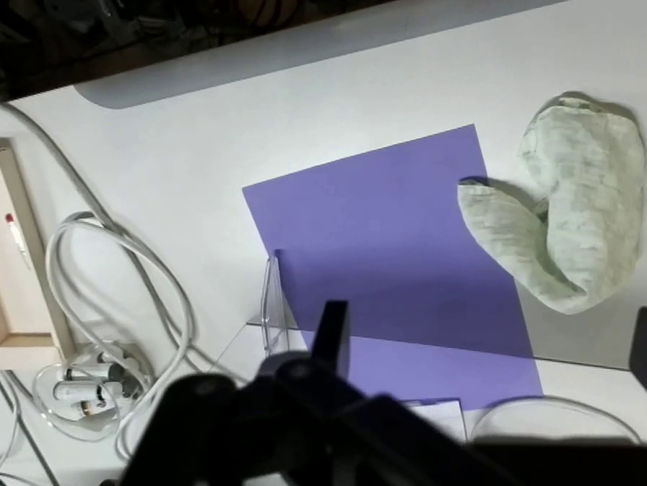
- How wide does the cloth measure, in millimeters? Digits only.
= 166
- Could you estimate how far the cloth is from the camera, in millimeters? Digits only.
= 451
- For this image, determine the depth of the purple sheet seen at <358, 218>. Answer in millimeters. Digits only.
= 567
